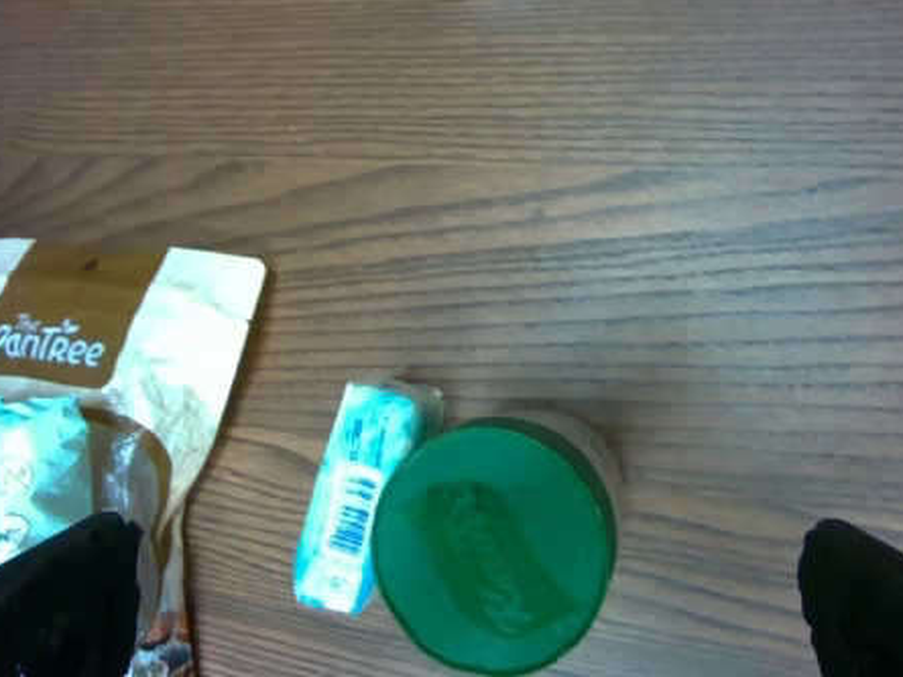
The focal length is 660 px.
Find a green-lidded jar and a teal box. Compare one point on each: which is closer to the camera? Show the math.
Green-lidded jar: at (493, 543), depth ≈ 17.3 cm
Teal box: at (358, 495), depth ≈ 22.0 cm
Comparison: 17.3 < 22.0
Closer: green-lidded jar
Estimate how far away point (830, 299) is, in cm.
23.4
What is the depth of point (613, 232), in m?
0.255
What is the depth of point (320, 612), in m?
0.271
